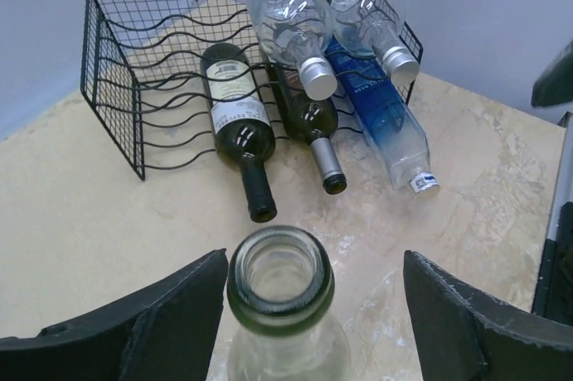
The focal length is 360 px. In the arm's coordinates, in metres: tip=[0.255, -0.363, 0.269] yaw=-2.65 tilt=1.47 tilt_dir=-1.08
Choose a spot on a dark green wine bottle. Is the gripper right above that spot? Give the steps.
Dark green wine bottle: pixel (309, 116)
Where the gripper would land: (310, 374)
Gap right in the picture ≈ -0.012 m
Gap up in the picture ≈ 0.284 m
Picture right, in the arm's axes = (cos(yaw), sin(yaw)) = (cos(-2.65), sin(-2.65)) = (-0.882, -0.472)
Picture up, in the arm's axes = (-sin(yaw), cos(yaw)) = (0.472, -0.882)
Move = gap right · picture right + gap up · picture up = -0.012 · (-0.882, -0.472) + 0.284 · (0.472, -0.882) = (0.145, -0.245) m
Target = tip + move = (0.255, -0.363) + (0.145, -0.245) = (0.400, -0.608) m
Distance to move = √(0.145² + (-0.245)²) = 0.285 m
Lined up (within 0.02 m)? 0.285 ≥ 0.02, so no
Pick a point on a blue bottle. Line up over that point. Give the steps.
Blue bottle: pixel (395, 134)
Where the gripper would land: (310, 374)
Gap right in the picture ≈ 0.093 m
Gap up in the picture ≈ 0.253 m
Picture right, in the arm's axes = (cos(yaw), sin(yaw)) = (cos(-2.65), sin(-2.65)) = (-0.882, -0.472)
Picture up, in the arm's axes = (-sin(yaw), cos(yaw)) = (0.472, -0.882)
Move = gap right · picture right + gap up · picture up = 0.093 · (-0.882, -0.472) + 0.253 · (0.472, -0.882) = (0.037, -0.267) m
Target = tip + move = (0.255, -0.363) + (0.037, -0.267) = (0.292, -0.630) m
Distance to move = √(0.037² + (-0.267)²) = 0.270 m
Already lined up (within 0.02 m)? 0.270 ≥ 0.02, so no
